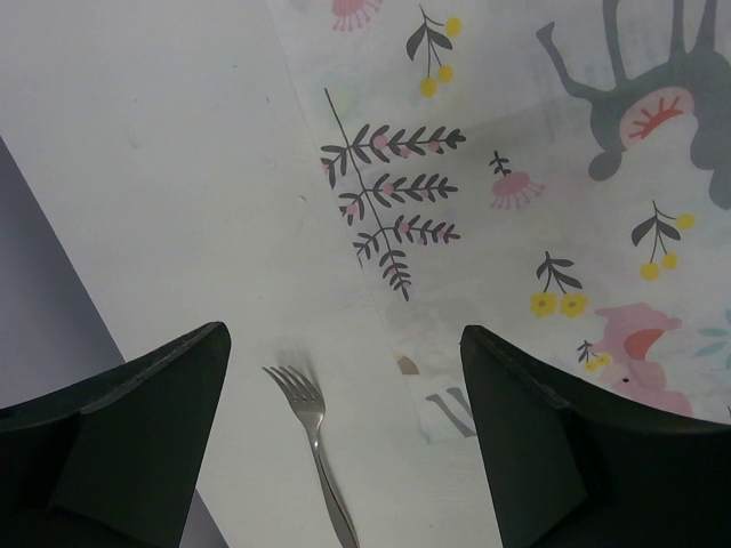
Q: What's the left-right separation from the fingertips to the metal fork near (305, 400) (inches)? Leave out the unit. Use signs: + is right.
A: -1.3
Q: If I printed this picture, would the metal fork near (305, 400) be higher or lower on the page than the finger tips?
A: lower
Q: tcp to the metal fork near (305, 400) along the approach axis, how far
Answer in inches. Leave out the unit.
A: 1.9
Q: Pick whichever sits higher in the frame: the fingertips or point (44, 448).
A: the fingertips
